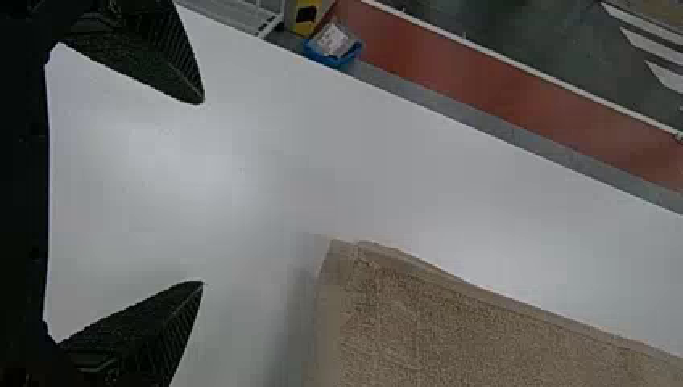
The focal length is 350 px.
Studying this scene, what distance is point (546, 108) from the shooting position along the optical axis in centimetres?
232.9

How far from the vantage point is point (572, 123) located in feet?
7.546

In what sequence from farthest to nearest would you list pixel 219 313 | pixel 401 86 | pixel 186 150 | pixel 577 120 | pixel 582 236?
pixel 577 120 → pixel 401 86 → pixel 582 236 → pixel 186 150 → pixel 219 313

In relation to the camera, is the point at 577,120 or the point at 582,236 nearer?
the point at 582,236

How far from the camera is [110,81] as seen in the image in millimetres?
290

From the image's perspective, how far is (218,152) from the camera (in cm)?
27.7

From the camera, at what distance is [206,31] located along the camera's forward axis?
368 mm

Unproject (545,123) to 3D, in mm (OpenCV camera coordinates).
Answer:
(1286, -434, 2188)

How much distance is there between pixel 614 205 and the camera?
1.247 feet

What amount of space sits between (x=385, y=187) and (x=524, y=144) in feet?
6.404

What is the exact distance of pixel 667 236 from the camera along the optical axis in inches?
14.67

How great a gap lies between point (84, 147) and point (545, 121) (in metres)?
2.483

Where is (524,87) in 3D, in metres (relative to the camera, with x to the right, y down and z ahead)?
(1.282, -0.731, 2.432)

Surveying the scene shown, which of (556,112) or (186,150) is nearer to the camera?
(186,150)

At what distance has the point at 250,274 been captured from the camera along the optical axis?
8.84 inches

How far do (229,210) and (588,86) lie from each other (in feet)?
11.254

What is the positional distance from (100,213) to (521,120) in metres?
2.318

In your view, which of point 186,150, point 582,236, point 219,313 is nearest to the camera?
point 219,313

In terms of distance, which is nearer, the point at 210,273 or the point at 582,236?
the point at 210,273

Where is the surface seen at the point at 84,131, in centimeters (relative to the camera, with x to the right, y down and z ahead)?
(-18.9, -4.5, 25.4)

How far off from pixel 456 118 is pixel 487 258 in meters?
1.786

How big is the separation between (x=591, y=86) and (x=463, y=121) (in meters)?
1.719

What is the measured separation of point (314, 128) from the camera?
32.5 cm
